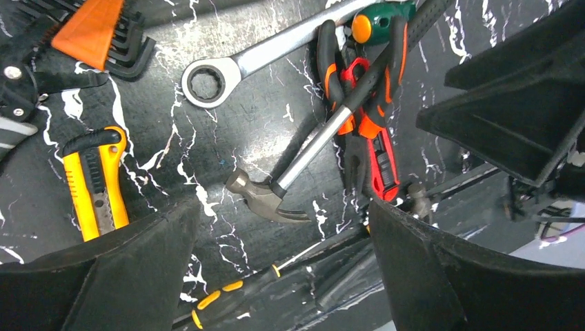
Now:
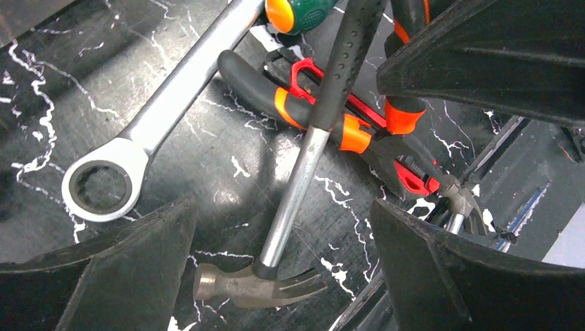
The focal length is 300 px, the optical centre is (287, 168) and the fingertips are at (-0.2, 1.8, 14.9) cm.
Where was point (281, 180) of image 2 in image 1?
[311, 134]
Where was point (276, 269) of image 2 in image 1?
[285, 192]
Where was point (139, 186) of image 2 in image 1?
[228, 94]
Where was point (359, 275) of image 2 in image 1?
[333, 225]
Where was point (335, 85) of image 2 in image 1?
[366, 86]
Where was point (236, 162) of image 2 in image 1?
[288, 108]
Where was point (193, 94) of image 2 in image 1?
[282, 51]
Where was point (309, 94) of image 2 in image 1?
[355, 83]
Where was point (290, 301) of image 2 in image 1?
[283, 219]
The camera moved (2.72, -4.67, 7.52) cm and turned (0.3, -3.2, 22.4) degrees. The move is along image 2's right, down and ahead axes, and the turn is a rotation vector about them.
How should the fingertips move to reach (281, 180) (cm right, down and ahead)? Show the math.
Same point in image 1: (311, 134)
Lens distortion: small
Without the rotation = (311, 134) rotated by (-0.3, 3.2, -22.4) degrees = (313, 126)
Disparity in y = 126 - 180 = -54 px
Pixels from centre = 126 - 168 = -42 px
Depth = (focal length × move down - pixels from centre × move ahead) / disparity = (300 × (-4.67) - (-42) × 7.52) / (-54) = (-1401 - (-315.84)) / (-54) = -1085.16 / (-54) = 20.1 cm
Right of the camera = (x - centre x) × depth / focal length = (281 - 287) × 20.1 / 300 = -0.4 cm
Down from the camera = (y - centre y) × depth / focal length = (180 - 168) × 20.1 / 300 = 0.8 cm
Offset = (right, down, depth) - fingertips = (-0.4, 0.8, 20.1) - (-0.2, 1.8, 14.9) = (-0.2, -1.0, 5.2) cm
Would the fingertips close on that exact spot? no
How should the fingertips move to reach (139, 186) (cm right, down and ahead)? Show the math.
Same point in image 1: (228, 94)
Lens distortion: small
Without the rotation = (228, 94) rotated by (-0.3, 3.2, -22.4) degrees = (222, 121)
Disparity in x = 222 - 139 = 83 px
Pixels from centre = 222 - 287 = -65 px
Depth = (focal length × move right - pixels from centre × move ahead) / disparity = (300 × 2.72 - (-65) × 7.52) / 83 = (816 - (-488.8)) / 83 = 1304.8 / 83 = 15.7 cm
Right of the camera = (x - centre x) × depth / focal length = (139 - 287) × 15.7 / 300 = -7.7 cm
Down from the camera = (y - centre y) × depth / focal length = (186 - 168) × 15.7 / 300 = 0.9 cm
Offset = (right, down, depth) - fingertips = (-7.7, 0.9, 15.7) - (-0.2, 1.8, 14.9) = (-7.5, -0.9, 0.8) cm
Would the fingertips close on that exact spot? no
